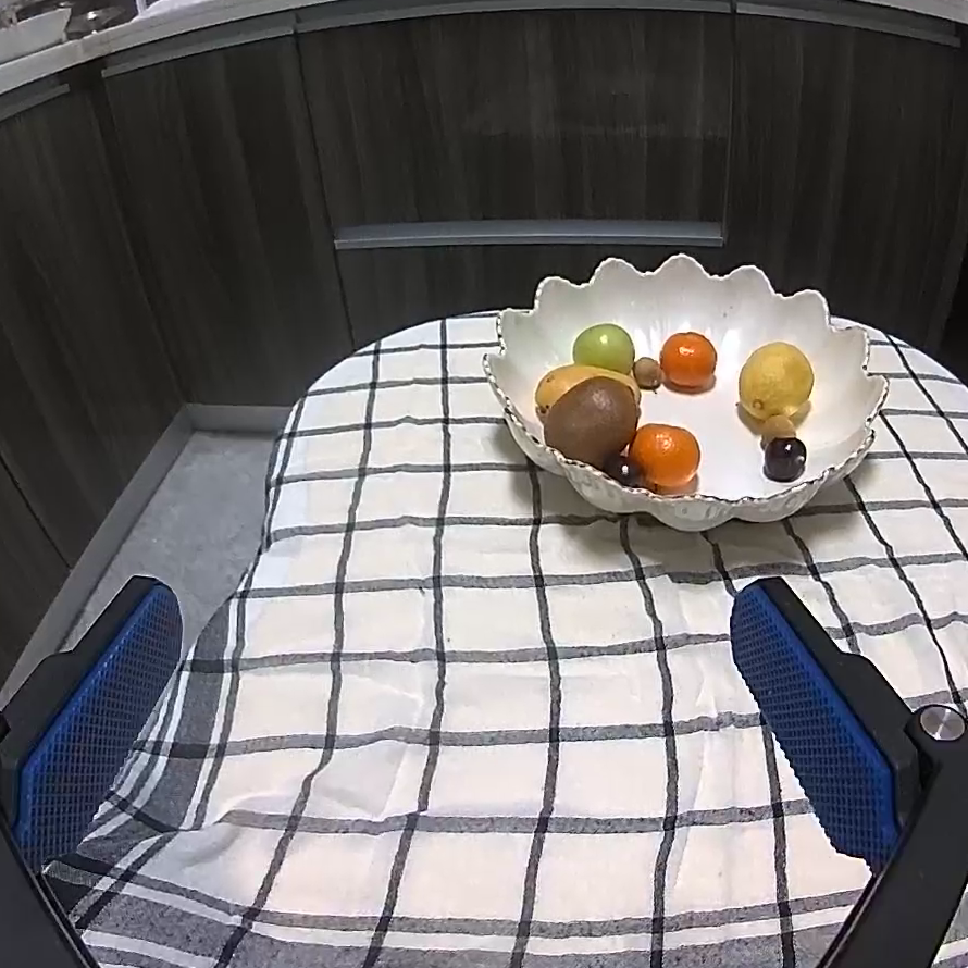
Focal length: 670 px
To centre the white scalloped bowl near (737,308) in the next shot, should the wrist yaw left or right? -> Right
For someone facing the camera, would it be right to tell them the lemon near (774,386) is on their right compared to the kiwi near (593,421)? -> No
Which way should the white scalloped bowl near (737,308) slide to get closer to the centre of the photo, right or left? -> Left
If the lemon were pushed sideways toward the image's nearest edge, would it go right or left? -> Right
